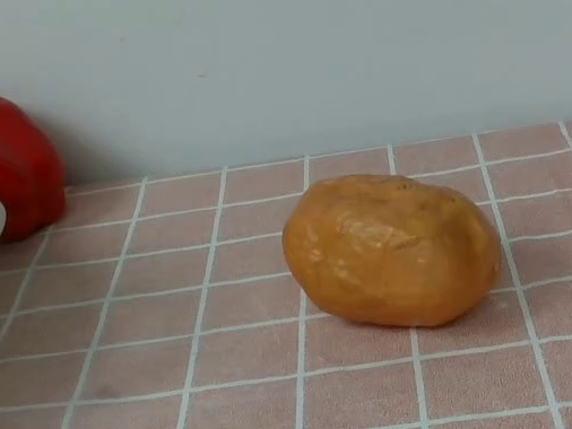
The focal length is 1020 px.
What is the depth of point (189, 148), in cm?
60.5
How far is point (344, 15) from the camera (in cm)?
55.8
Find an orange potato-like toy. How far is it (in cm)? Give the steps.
Pixel: (387, 239)
Edges: (283, 250), (500, 250)
Span in pixels = 500 - 283 = 217 px
Actual span: about 9.2 cm
Depth = focal length * actual span / span in pixels = 1020 * 9.2 / 217 = 43.2 cm
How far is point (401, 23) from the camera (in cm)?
55.9
